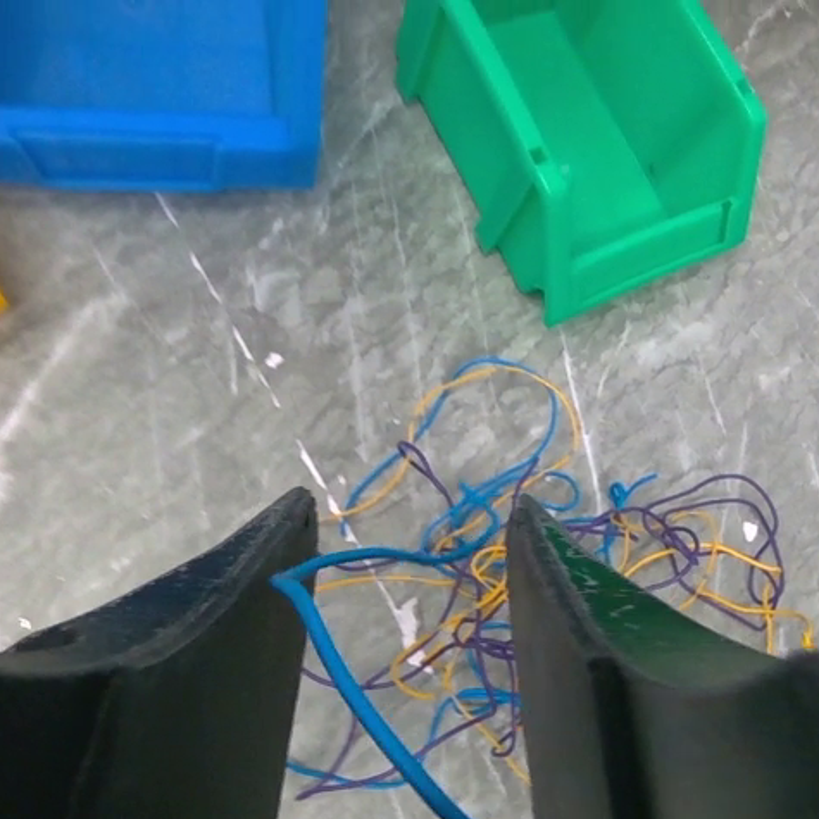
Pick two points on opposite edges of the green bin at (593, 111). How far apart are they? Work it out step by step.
Physical size: about 13.2 cm
Edge pixels: (463, 178), (725, 43)
Apparent size = sqrt((725 - 463)^2 + (178 - 43)^2) = 295 px
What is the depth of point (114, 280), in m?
0.322
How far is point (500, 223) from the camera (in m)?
0.342
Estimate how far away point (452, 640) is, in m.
0.320
